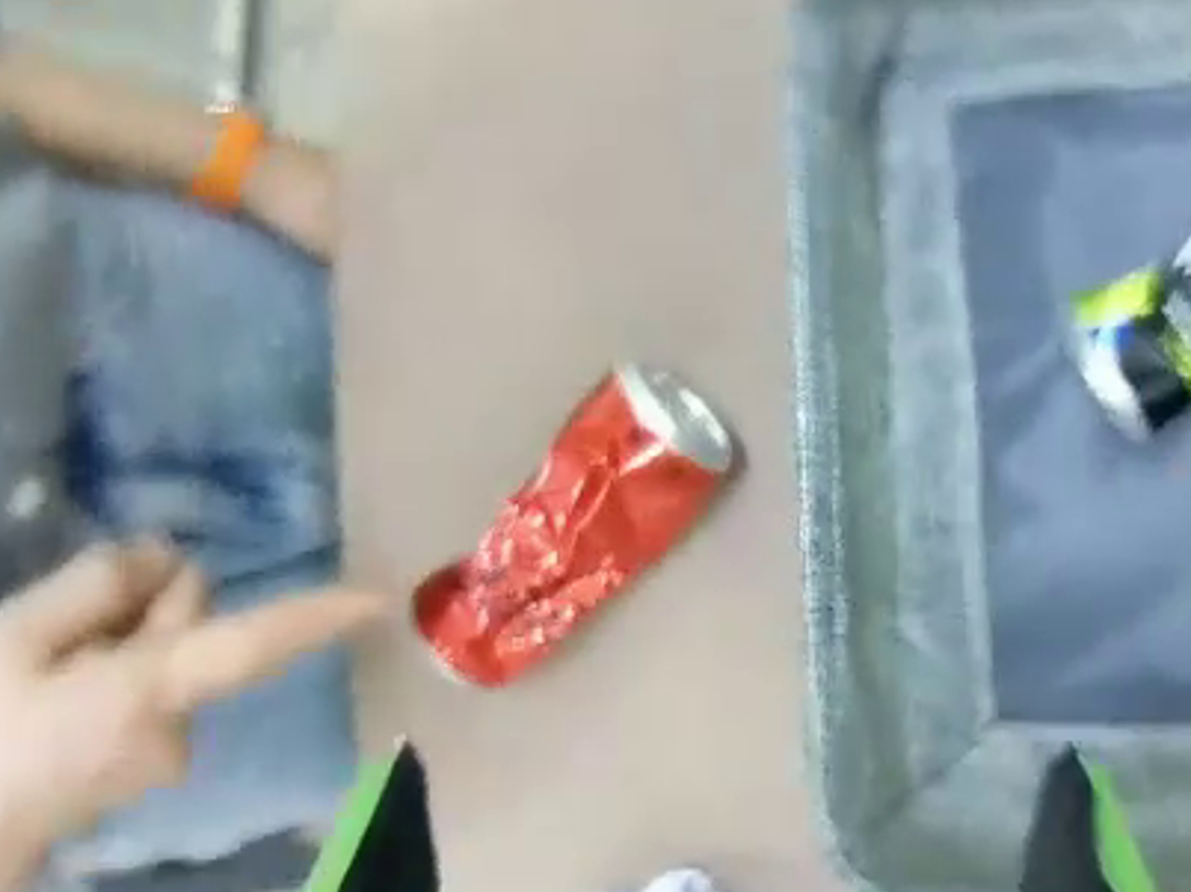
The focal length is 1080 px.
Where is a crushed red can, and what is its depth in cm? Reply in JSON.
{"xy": [644, 457], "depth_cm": 34.8}
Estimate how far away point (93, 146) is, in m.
0.453
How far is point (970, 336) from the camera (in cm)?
33.9
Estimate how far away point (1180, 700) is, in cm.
30.6
